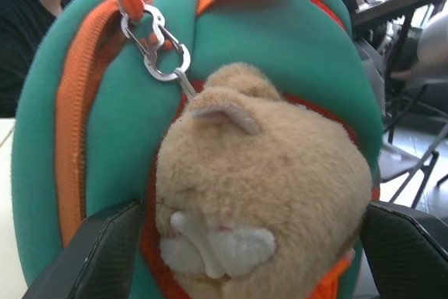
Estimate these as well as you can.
Could you tell me whether the tan plush toy would fit into a gap 0.03m wide?
A: No B: Yes
A
From this vantage point, how far off is the metal clip seen at (149, 52)?
A: 0.099m B: 0.184m C: 0.344m
A
How much distance lies between the tan plush toy seen at (263, 180) and the metal clip seen at (149, 52), point to point?
A: 0.037m B: 0.089m C: 0.138m D: 0.058m
D
